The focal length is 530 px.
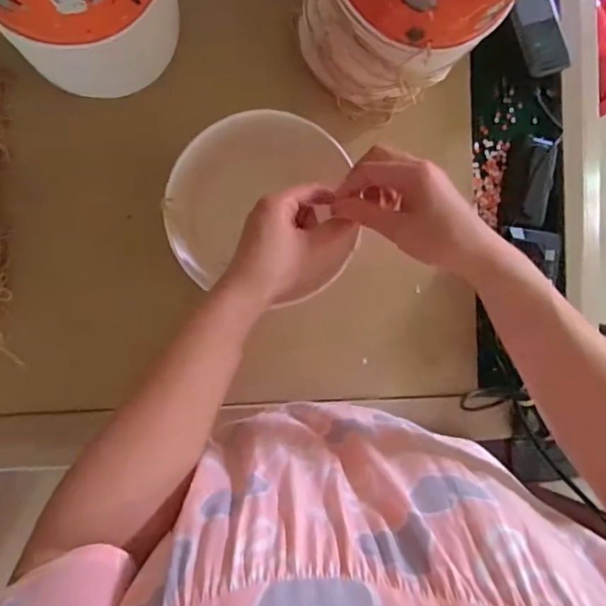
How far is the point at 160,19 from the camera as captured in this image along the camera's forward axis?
0.511m

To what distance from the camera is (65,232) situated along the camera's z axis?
1.815 feet

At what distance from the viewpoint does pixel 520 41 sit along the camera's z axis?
0.570 m

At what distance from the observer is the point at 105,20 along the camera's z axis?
1.205ft

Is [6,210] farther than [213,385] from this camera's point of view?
Yes

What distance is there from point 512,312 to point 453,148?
274 millimetres

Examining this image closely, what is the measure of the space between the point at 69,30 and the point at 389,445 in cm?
38.6

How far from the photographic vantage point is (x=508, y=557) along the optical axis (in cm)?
29.1

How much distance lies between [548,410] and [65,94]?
1.730 feet

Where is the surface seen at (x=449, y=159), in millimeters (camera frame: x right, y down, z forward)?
(165, -167, 596)

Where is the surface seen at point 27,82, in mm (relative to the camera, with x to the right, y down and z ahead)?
(-276, -222, 490)

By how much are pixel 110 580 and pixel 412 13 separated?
1.370ft

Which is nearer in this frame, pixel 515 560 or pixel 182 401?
pixel 515 560

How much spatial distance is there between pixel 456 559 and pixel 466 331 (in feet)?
1.094

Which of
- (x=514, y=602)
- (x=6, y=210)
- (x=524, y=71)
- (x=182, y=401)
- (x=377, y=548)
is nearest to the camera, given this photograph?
(x=514, y=602)

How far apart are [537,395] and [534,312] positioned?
0.071 metres

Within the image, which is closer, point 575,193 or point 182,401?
point 182,401

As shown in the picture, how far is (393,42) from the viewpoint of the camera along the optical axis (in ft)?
1.364

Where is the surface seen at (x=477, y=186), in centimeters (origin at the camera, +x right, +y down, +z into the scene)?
(20.0, -13.9, 61.1)

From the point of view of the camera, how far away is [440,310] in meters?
0.594

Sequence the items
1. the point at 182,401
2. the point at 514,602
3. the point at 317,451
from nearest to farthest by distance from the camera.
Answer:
the point at 514,602, the point at 182,401, the point at 317,451

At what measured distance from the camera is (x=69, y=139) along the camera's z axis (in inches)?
20.88

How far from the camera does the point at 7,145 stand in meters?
0.494
